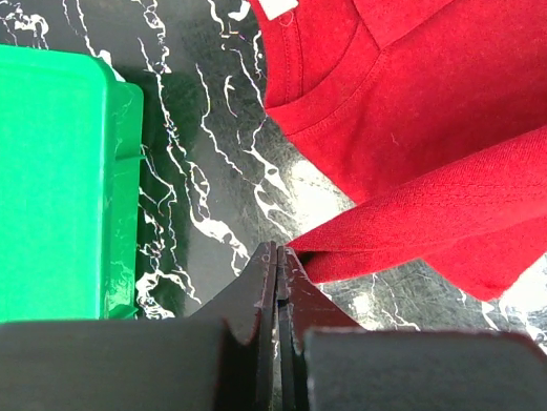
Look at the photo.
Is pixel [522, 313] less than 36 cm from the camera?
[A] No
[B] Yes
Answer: [B] Yes
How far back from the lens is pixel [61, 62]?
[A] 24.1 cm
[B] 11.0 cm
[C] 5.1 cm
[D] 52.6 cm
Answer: [A] 24.1 cm
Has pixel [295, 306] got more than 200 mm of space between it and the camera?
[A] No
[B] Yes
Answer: [A] No
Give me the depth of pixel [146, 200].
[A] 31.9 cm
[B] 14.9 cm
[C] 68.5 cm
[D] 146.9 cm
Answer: [A] 31.9 cm
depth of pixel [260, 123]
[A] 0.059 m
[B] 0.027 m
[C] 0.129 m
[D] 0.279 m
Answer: [D] 0.279 m
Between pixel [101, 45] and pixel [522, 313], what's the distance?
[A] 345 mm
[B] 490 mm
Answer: [A] 345 mm
